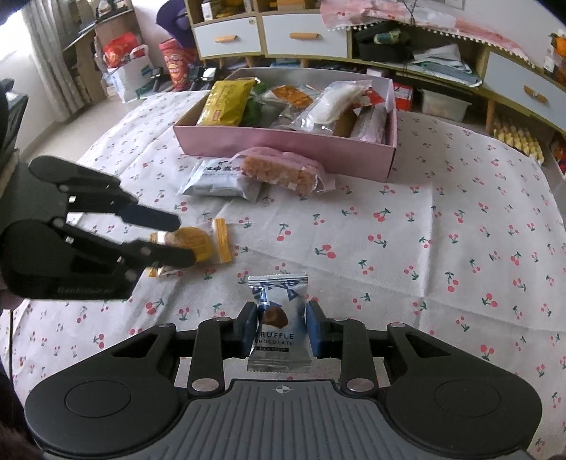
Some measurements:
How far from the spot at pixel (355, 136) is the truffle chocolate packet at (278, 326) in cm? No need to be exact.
21
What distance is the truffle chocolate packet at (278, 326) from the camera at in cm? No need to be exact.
13
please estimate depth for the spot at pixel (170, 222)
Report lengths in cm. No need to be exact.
21
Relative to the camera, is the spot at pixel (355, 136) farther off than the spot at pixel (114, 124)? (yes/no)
no
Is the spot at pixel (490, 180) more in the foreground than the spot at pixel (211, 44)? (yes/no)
yes
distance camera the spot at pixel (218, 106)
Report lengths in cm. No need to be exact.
26
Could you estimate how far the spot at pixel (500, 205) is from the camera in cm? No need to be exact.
22
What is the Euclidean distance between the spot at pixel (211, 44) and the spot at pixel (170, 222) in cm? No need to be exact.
125
